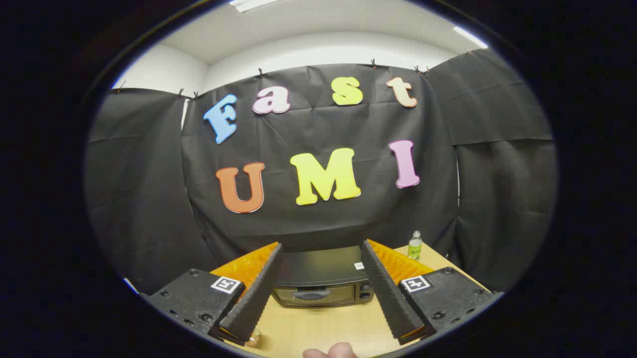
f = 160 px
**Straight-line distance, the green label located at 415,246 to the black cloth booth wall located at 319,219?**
50.5 centimetres.

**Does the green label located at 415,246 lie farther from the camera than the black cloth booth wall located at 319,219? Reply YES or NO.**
NO.

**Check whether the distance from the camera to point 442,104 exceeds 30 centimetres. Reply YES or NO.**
YES.

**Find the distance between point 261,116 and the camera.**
86.9 centimetres.

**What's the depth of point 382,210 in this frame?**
84.7 centimetres.

